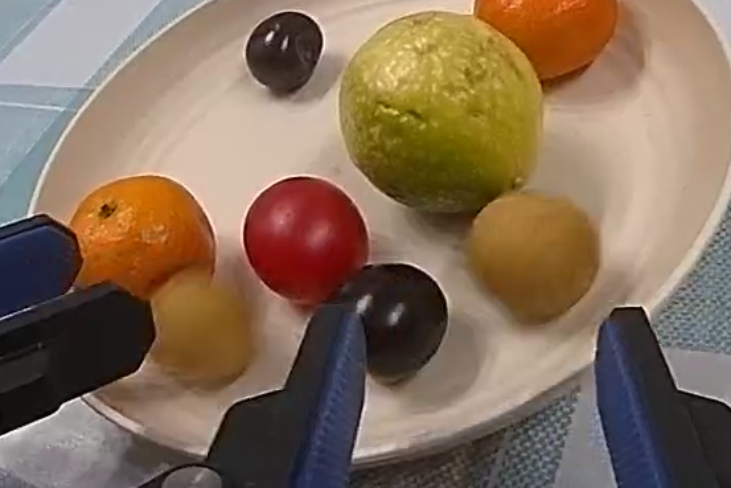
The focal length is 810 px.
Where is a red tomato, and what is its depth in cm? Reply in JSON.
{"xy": [304, 233], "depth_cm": 17.6}
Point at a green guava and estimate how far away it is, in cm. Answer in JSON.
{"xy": [436, 101], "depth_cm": 17.4}
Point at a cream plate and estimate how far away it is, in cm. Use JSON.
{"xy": [641, 136], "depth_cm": 21.0}
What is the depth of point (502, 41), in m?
0.189
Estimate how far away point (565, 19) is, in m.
0.217
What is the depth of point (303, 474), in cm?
8.1
